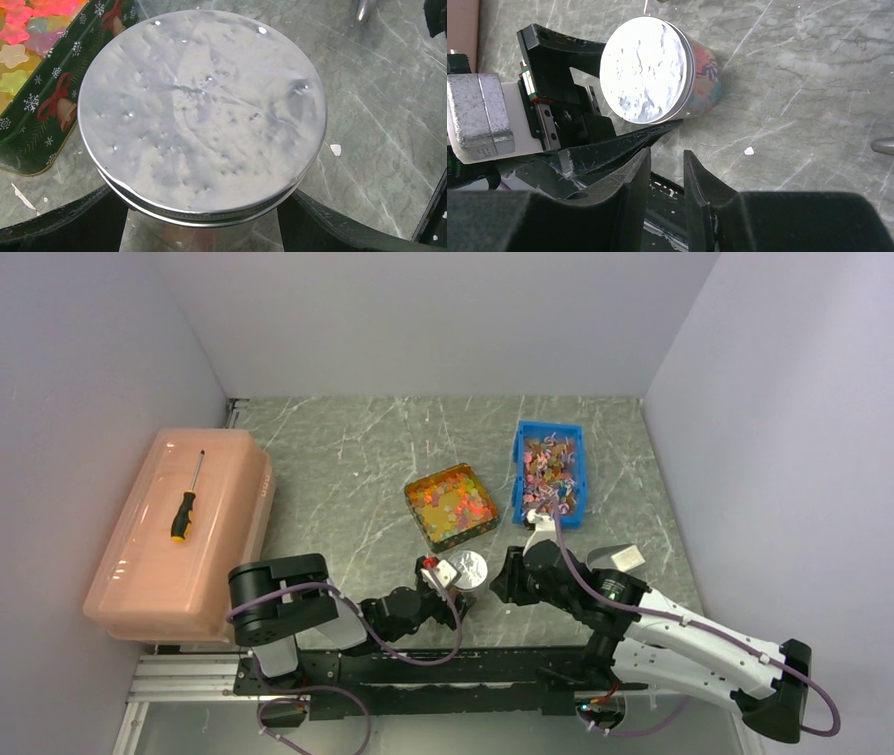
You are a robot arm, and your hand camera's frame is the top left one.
The lidded jar located at 201,114 is located 68 millimeters from the end effector's fingertips.
